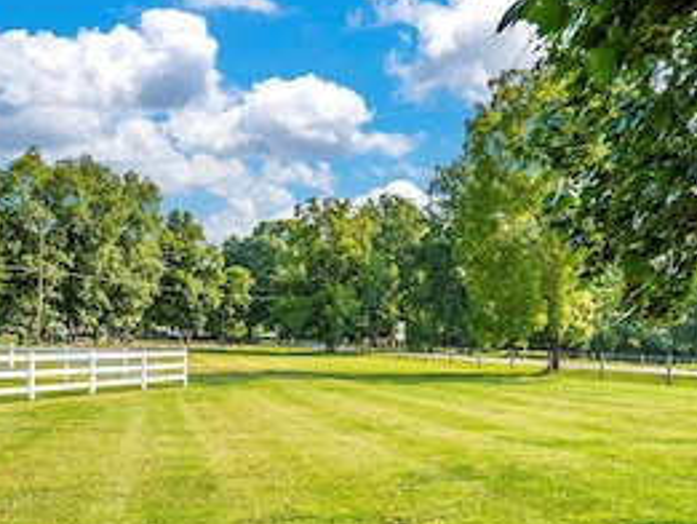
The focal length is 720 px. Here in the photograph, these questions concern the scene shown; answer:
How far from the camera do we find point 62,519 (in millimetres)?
6080

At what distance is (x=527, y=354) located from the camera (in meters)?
52.7

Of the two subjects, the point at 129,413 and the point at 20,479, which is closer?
the point at 20,479

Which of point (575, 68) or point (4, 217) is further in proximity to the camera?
point (4, 217)

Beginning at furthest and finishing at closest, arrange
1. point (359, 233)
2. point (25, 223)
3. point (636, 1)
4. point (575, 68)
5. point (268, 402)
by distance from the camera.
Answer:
point (359, 233), point (25, 223), point (268, 402), point (575, 68), point (636, 1)

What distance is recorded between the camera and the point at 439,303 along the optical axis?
55.0 meters

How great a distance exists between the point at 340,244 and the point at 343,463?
159ft

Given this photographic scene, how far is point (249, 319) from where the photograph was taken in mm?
80634

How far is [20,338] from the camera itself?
4703 cm

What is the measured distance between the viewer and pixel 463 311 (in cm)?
5408

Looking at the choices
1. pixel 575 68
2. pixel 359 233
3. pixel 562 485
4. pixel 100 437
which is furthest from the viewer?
pixel 359 233

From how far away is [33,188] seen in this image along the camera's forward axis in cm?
4853

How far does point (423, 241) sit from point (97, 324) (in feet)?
80.8

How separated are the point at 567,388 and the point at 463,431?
10693mm

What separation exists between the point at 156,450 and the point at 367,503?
13.4 feet

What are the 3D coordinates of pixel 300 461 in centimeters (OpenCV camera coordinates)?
(-56, 249, 881)

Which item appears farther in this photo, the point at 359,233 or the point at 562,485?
the point at 359,233

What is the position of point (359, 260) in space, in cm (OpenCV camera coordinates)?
(110, 19, 5746)

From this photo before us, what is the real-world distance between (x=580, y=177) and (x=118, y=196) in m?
51.4

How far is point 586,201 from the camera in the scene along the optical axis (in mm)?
3340

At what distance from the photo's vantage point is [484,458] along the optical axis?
8.96 meters

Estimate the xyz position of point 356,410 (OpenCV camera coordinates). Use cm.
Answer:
(23, 319, 1503)

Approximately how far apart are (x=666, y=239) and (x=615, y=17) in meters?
1.27
